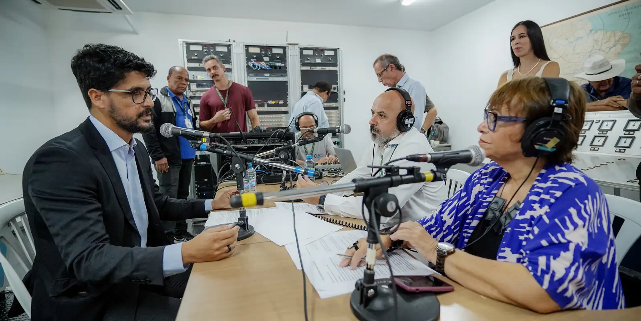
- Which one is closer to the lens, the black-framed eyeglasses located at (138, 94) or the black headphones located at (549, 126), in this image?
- the black headphones
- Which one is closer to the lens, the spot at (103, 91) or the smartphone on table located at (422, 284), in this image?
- the smartphone on table located at (422, 284)
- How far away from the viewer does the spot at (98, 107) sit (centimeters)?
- 101.4 centimeters
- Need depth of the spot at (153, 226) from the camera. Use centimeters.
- 108.9 centimeters
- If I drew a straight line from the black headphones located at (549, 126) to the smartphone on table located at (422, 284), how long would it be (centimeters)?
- 42.9 centimeters
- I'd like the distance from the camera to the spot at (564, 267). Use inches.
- 25.3 inches
